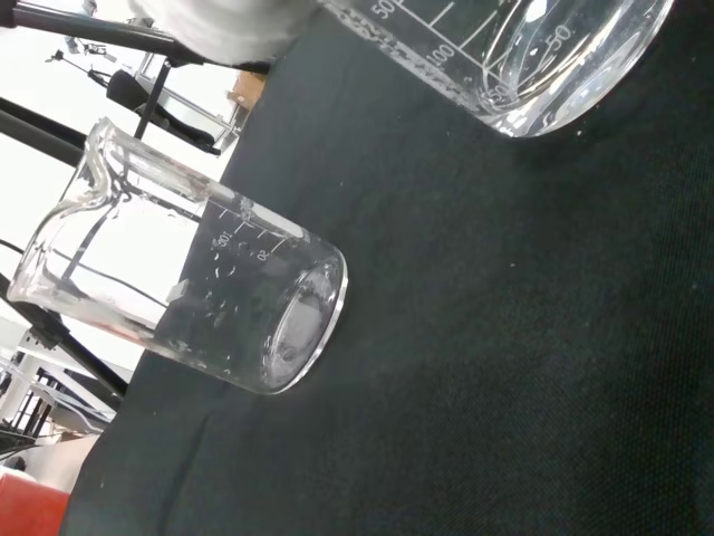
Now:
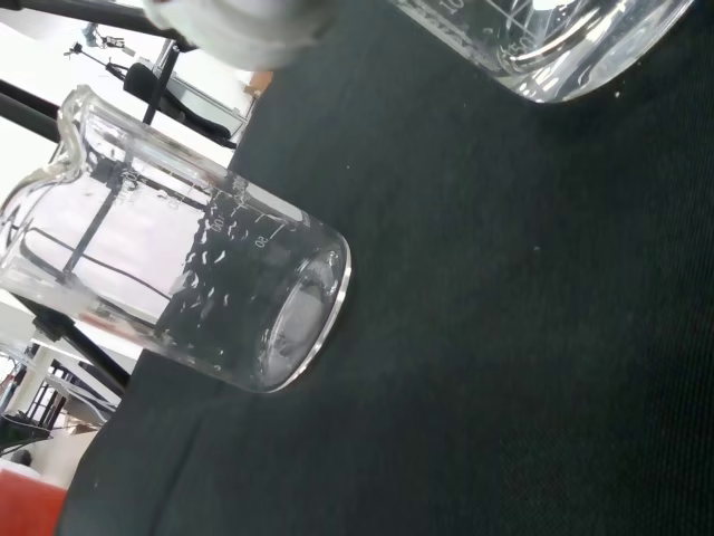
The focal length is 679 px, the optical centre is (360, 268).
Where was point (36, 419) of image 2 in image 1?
[20, 427]
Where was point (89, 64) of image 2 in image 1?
[71, 70]
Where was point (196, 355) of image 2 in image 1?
[207, 360]
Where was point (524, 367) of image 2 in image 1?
[502, 366]
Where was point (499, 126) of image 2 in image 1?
[479, 154]
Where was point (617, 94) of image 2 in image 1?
[579, 132]
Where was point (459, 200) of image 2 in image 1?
[444, 219]
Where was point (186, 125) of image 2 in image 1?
[170, 132]
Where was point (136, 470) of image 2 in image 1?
[142, 470]
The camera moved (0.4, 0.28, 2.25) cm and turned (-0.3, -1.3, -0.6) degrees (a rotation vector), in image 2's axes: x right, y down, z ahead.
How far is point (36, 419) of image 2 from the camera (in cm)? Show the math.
In image 1: (20, 427)
Lens distortion: small
With the camera's turn undone = (20, 427) rotated by (0.3, 1.3, 0.6) degrees = (38, 418)
Shift in x = 38 - 36 = 2 px, too small to triangulate
Depth ≈ 349.8 cm
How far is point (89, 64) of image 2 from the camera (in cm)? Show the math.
In image 1: (71, 70)
Lens distortion: small
With the camera's turn undone = (71, 70) rotated by (0.3, 1.3, 0.6) degrees = (91, 65)
Shift in x = 91 - 89 = 2 px, too small to triangulate
Depth ≈ 385.3 cm
